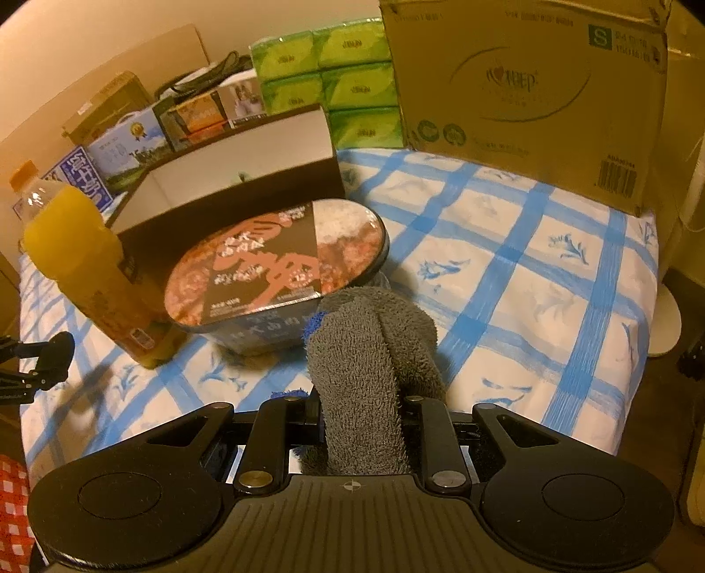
Question: From the viewpoint of this shot, is the point at 515,493 under 2 cm away?
Answer: no

Question: Find which of the grey towel at 361,379 and the point at 355,261 lies farther from the camera.
Answer: The point at 355,261 is the farther one.

Question: Give me the range from the camera to the point at 149,269. Measure in centimeters.
Answer: 36.7 cm from the camera.

Question: distance camera the point at 266,459
Measure in centimeters.
Answer: Around 6.4 cm.

Question: Which of the point at 168,358 and the point at 449,356 is at the front, depth-wise?
Answer: It looks like the point at 449,356 is nearer.

